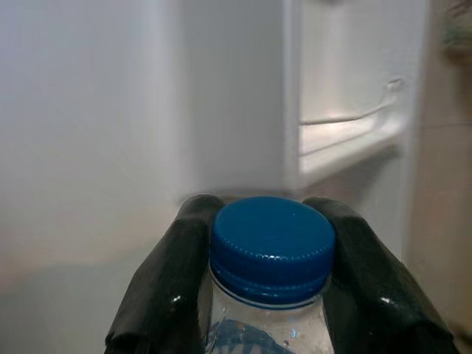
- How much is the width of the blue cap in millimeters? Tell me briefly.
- Close to 27 mm.
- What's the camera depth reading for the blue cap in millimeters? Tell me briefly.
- About 64 mm from the camera.
